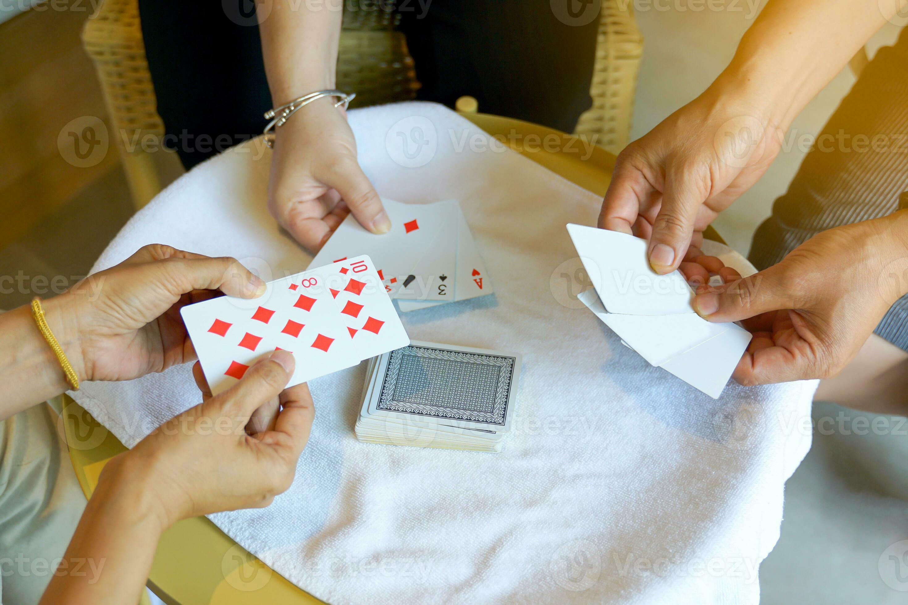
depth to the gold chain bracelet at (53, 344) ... 37 cm
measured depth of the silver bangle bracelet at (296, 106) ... 48 cm
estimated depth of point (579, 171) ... 53 cm
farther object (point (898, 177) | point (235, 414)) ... point (898, 177)
